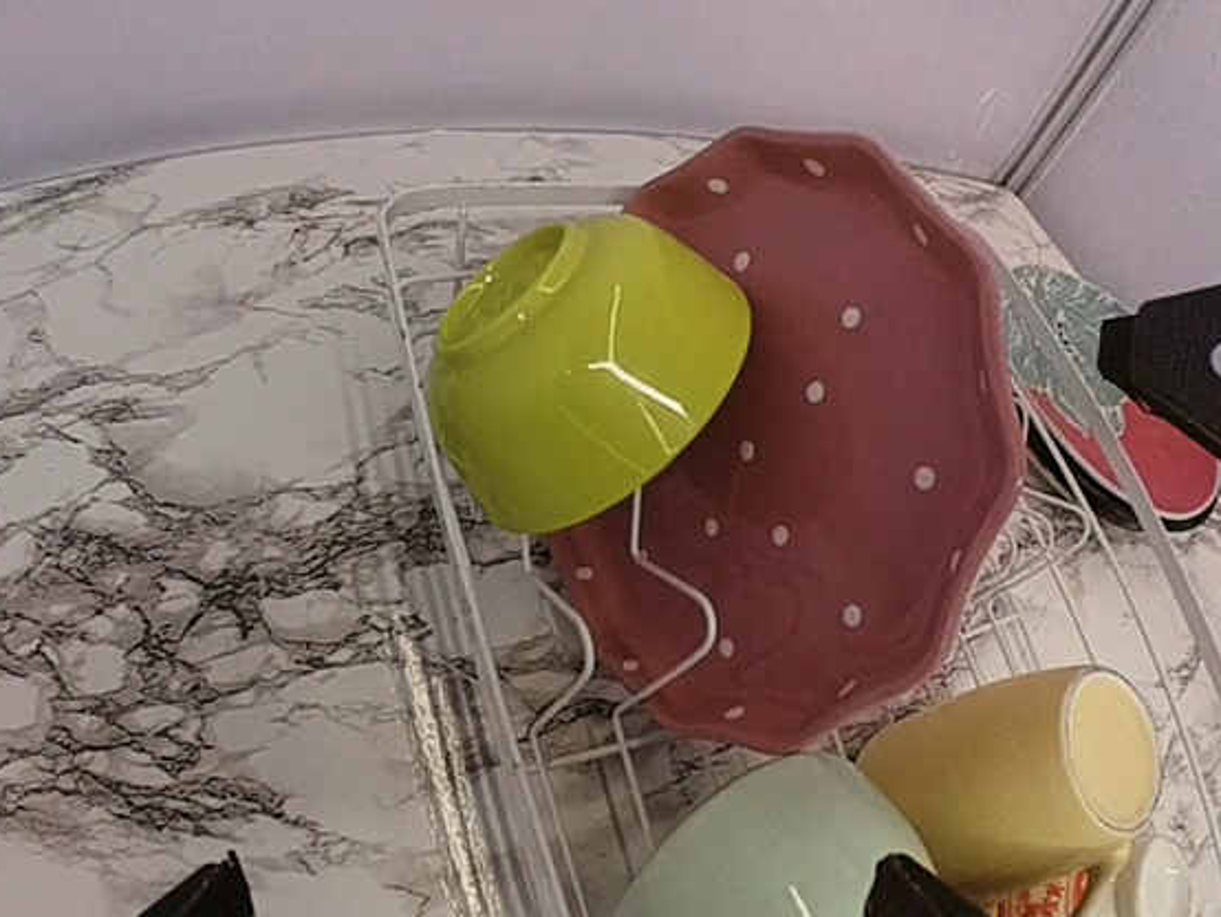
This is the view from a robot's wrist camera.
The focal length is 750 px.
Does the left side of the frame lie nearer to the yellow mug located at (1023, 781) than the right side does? no
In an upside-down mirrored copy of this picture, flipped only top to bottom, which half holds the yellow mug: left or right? right
